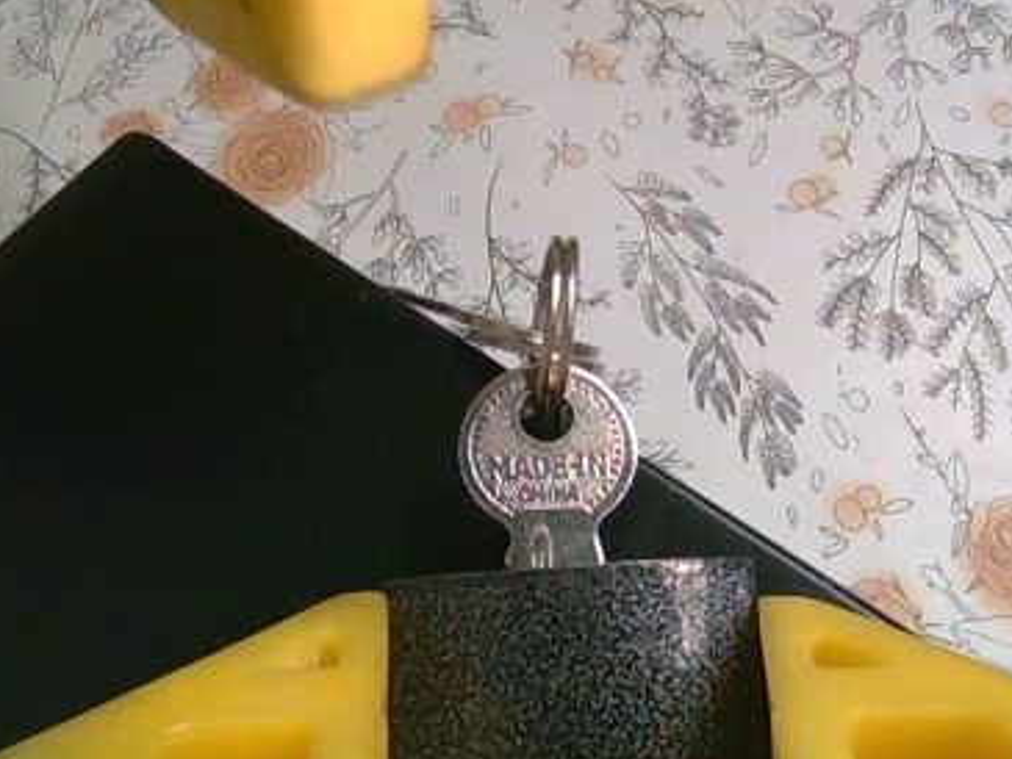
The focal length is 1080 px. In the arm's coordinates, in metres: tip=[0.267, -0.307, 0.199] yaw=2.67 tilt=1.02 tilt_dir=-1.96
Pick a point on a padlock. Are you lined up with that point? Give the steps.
Padlock: pixel (564, 729)
Where the gripper would land, going straight down: (579, 654)
Offset right in the image ≈ 0.001 m
Offset up in the image ≈ -0.008 m
Image right, in the arm's axes = (cos(yaw), sin(yaw)) = (cos(2.67), sin(2.67)) = (-0.891, 0.454)
Image up, in the arm's axes = (-sin(yaw), cos(yaw)) = (-0.454, -0.891)
Move = offset right × image right + offset up × image up = 0.001 × (-0.891, 0.454) + (-0.008) × (-0.454, -0.891) = (0.003, 0.008) m
Target = tip + move = (0.267, -0.307) + (0.003, 0.008) = (0.270, -0.299) m
Length of the move = √(0.003² + 0.008²) = 0.009 m
Lined up (within 0.02 m)? 0.009 < 0.02, so yes
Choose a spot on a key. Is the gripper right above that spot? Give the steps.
Key: pixel (544, 458)
Where the gripper would land, going straight down: (579, 654)
Offset right in the image ≈ -0.001 m
Offset up in the image ≈ 0.016 m
Image right, in the arm's axes = (cos(yaw), sin(yaw)) = (cos(2.67), sin(2.67)) = (-0.891, 0.454)
Image up, in the arm's axes = (-sin(yaw), cos(yaw)) = (-0.454, -0.891)
Move = offset right × image right + offset up × image up = -0.001 × (-0.891, 0.454) + 0.016 × (-0.454, -0.891) = (-0.006, -0.015) m
Target = tip + move = (0.267, -0.307) + (-0.006, -0.015) = (0.261, -0.322) m
Length of the move = √((-0.006)² + (-0.015)²) = 0.016 m
Lined up (within 0.02 m)? 0.016 < 0.02, so yes
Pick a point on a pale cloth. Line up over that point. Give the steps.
Pale cloth: pixel (966, 231)
Where the gripper would land, going straight down: (579, 654)
Offset right in the image ≈ 0.092 m
Offset up in the image ≈ 0.155 m
Image right, in the arm's axes = (cos(yaw), sin(yaw)) = (cos(2.67), sin(2.67)) = (-0.891, 0.454)
Image up, in the arm's axes = (-sin(yaw), cos(yaw)) = (-0.454, -0.891)
Move = offset right × image right + offset up × image up = 0.092 × (-0.891, 0.454) + 0.155 × (-0.454, -0.891) = (-0.152, -0.096) m
Target = tip + move = (0.267, -0.307) + (-0.152, -0.096) = (0.115, -0.403) m
Length of the move = √((-0.152)² + (-0.096)²) = 0.180 m
Already lined up (within 0.02 m)? 0.180 ≥ 0.02, so no
